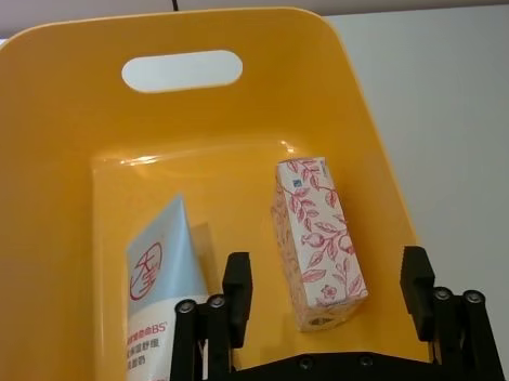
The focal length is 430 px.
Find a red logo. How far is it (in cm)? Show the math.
Pixel: (144, 274)
Edges: (136, 300), (155, 243)
Size in pixels = √((155 − 136)² + (300 − 243)²) = 60 px
Real size ≈ 3.6 cm
Depth = focal length × real size / size in pixels = 430 × 3.6 / 60 = 25.8 cm
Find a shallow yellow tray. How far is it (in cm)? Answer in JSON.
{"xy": [60, 193], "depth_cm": 28.6}
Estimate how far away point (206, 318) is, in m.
0.141
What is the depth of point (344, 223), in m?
0.274
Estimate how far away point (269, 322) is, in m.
0.298
